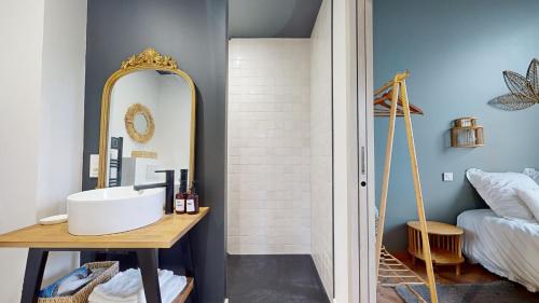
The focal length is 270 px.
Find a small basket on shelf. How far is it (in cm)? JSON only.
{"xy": [467, 133], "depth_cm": 224.4}
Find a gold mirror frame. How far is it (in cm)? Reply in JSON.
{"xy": [129, 68], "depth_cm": 139.9}
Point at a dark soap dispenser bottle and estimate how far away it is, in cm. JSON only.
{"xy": [181, 193], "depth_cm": 130.0}
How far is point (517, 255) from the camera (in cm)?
170.6
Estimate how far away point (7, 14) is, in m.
1.162
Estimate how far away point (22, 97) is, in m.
1.162
